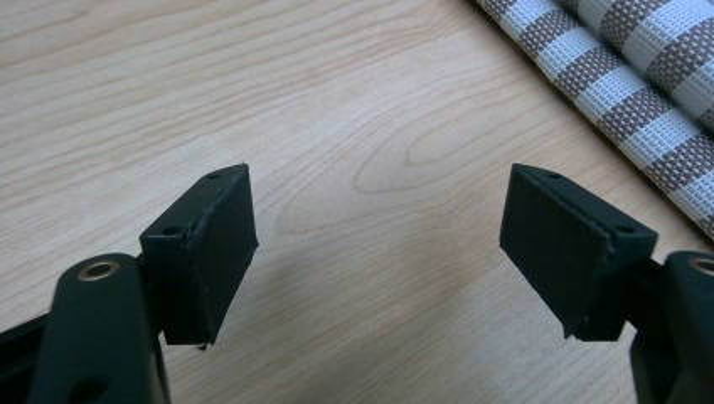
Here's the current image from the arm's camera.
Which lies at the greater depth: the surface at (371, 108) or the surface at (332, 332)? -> surface at (371, 108)
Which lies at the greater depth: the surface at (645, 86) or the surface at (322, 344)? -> surface at (645, 86)
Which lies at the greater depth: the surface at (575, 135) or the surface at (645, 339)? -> surface at (575, 135)
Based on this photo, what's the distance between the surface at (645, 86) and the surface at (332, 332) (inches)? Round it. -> 5
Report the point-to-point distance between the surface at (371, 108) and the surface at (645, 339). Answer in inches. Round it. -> 4
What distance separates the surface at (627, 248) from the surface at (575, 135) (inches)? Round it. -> 4
